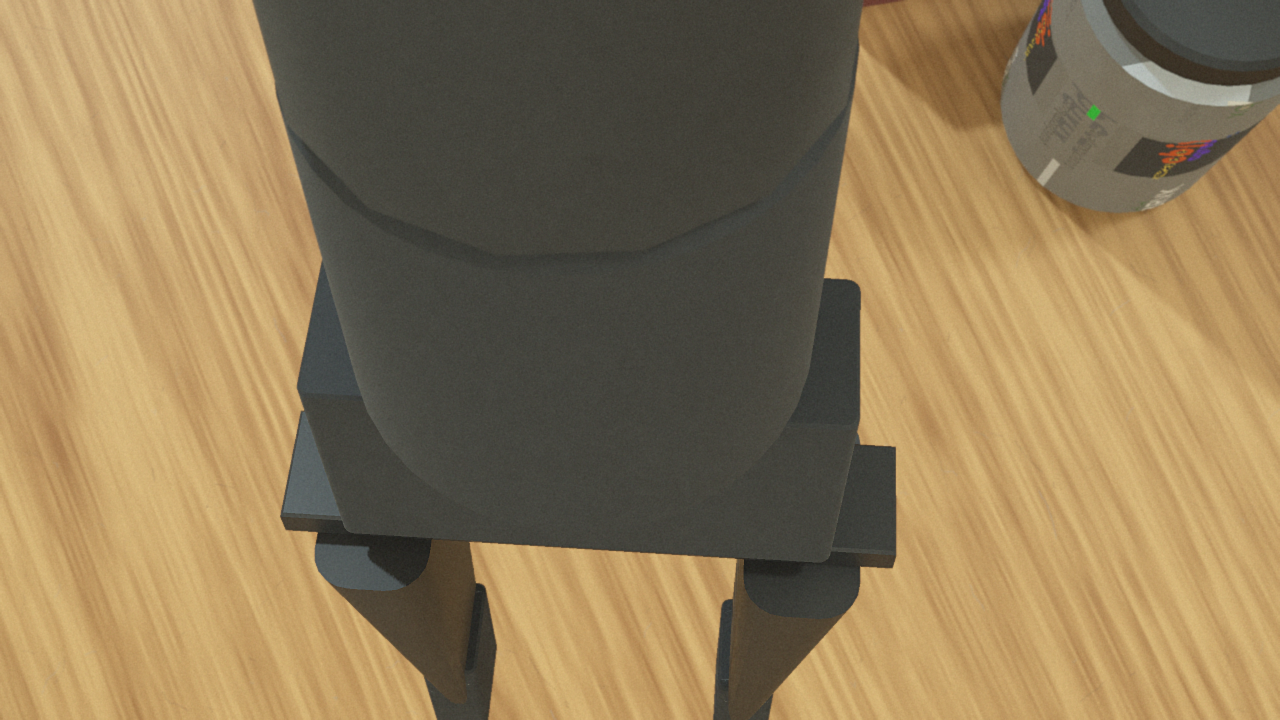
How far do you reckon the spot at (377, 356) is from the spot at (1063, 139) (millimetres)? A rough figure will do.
I'd say 367 millimeters.

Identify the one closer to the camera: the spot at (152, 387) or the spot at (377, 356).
The spot at (377, 356) is the nearer one.

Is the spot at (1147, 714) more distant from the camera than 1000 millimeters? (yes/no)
no

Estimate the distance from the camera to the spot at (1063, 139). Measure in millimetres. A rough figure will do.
Somewhere near 523 millimeters.

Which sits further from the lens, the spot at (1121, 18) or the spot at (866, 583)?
The spot at (866, 583) is further away.

